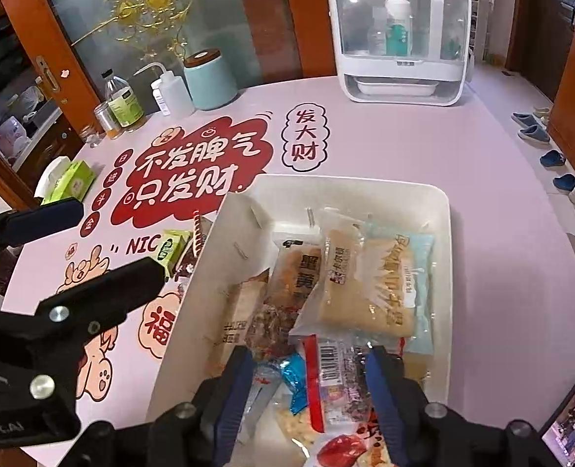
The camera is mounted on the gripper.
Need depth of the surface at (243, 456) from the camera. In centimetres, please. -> 24.3 cm.
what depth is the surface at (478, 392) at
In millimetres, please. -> Depth: 234 mm.
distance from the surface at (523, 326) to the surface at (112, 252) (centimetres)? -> ~62.2 cm
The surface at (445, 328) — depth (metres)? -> Roughly 0.216 m.
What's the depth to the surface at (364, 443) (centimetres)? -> Estimated at 17.8 cm.
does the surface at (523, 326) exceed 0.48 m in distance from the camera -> no
